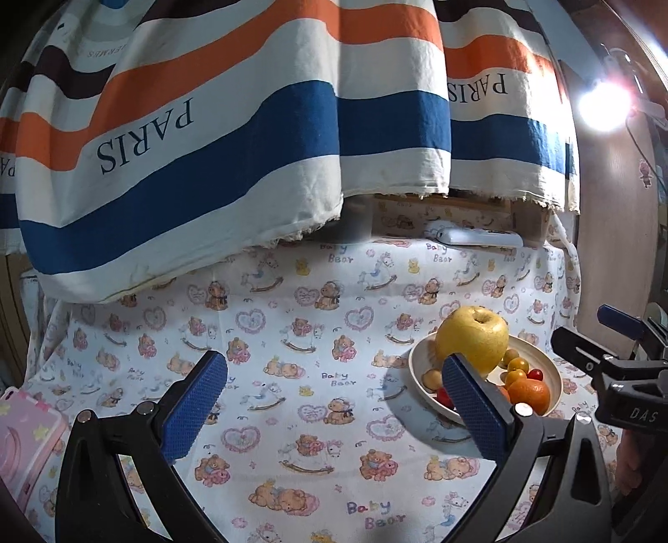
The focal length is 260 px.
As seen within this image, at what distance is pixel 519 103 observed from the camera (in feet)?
0.685

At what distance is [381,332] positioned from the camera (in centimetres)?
32.2

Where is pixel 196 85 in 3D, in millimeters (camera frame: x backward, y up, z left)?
(-177, 196, 138)

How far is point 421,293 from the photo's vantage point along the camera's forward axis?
0.316 metres

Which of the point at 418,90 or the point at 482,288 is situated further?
the point at 482,288

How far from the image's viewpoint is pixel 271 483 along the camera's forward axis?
0.471 ft

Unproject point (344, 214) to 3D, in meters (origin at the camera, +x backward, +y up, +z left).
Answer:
(-0.291, 0.074, -0.014)

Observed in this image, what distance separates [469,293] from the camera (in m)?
0.330

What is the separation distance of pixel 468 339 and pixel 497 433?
0.200 metres

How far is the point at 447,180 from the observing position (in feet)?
0.773

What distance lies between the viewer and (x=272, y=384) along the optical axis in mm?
266

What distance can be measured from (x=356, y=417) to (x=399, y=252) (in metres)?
0.189

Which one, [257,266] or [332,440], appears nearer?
[332,440]

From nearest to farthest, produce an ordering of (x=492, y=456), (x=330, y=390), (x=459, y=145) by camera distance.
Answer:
(x=492, y=456), (x=330, y=390), (x=459, y=145)

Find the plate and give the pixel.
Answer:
[418,368]

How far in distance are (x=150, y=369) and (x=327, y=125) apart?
13.45 inches

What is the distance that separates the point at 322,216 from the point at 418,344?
208 millimetres

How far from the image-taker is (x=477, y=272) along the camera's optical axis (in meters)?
0.320
